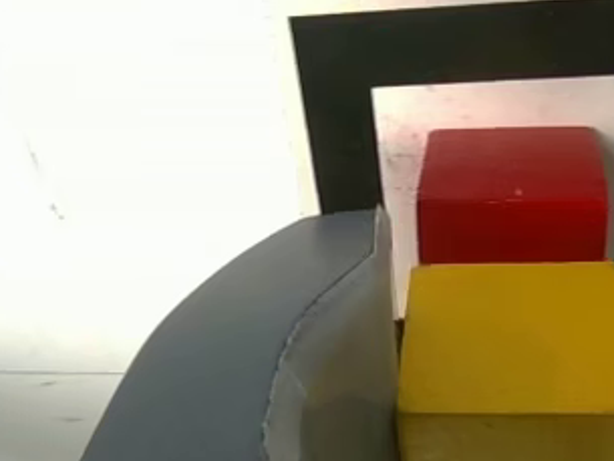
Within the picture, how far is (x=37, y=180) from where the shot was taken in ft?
0.758

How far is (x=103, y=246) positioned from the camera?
23.8cm

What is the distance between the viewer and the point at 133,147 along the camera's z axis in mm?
219

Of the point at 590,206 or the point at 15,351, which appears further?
the point at 15,351

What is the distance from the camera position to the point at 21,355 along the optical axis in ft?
0.880

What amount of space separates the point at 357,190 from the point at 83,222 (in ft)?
0.268

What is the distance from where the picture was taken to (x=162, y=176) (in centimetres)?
22.2

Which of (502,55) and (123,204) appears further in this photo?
(123,204)

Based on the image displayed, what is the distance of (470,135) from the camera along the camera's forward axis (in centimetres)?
19.2

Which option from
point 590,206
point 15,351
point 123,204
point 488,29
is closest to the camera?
point 590,206

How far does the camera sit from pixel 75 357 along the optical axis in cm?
26.4

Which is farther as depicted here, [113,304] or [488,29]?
[113,304]

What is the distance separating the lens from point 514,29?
18.1 cm

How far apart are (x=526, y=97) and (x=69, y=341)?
0.534 feet

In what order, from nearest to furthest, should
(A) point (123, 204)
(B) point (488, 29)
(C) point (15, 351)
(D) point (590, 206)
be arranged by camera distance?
(D) point (590, 206) → (B) point (488, 29) → (A) point (123, 204) → (C) point (15, 351)

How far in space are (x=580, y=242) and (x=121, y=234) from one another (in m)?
0.133

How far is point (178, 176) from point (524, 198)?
10.0 cm

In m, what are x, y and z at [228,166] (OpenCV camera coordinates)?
(-0.020, -0.017, 0.216)

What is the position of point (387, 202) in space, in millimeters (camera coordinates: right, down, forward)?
(22, -7, 211)

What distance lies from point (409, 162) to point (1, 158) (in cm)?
11.4

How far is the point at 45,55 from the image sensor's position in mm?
211

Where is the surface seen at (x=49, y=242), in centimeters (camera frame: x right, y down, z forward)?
(-7.5, 0.4, 24.2)
